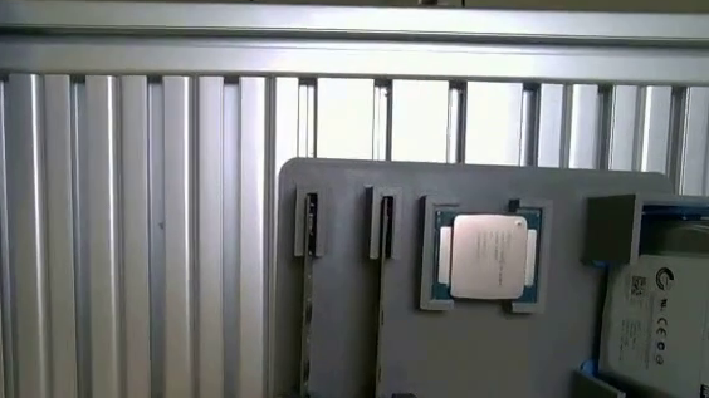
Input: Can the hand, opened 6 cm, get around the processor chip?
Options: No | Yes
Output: Yes
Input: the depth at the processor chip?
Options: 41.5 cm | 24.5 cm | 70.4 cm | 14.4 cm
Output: 24.5 cm
